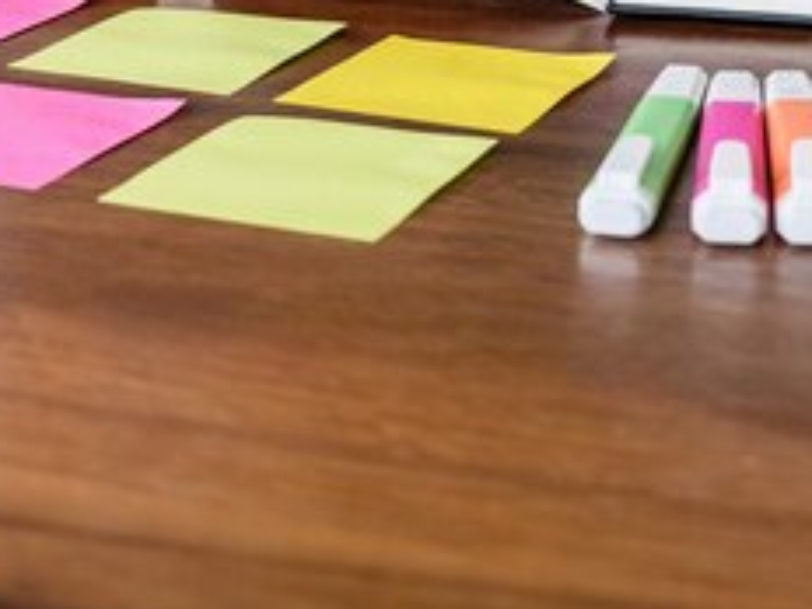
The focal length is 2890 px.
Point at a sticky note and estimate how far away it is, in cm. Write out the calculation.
Pixel: (306, 176)
Opposite edges: (103, 197), (495, 145)
Apparent size = √((495 − 103)² + (197 − 145)²) = 395 px
Actual size ≈ 9.2 cm
Depth = focal length × actual size / apparent size = 2890 × 9.2 / 395 = 67.3 cm
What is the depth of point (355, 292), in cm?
61.6
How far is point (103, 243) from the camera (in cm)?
64.0
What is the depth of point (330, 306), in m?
0.609
